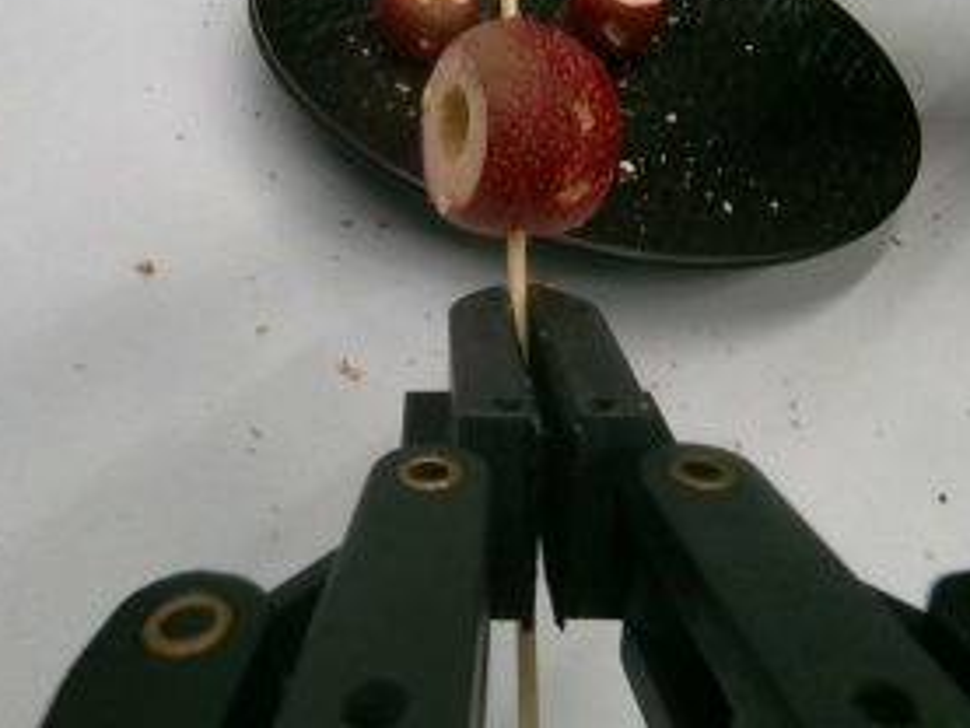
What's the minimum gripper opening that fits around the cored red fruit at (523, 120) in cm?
2.4
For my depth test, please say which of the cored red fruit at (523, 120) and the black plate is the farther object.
black plate
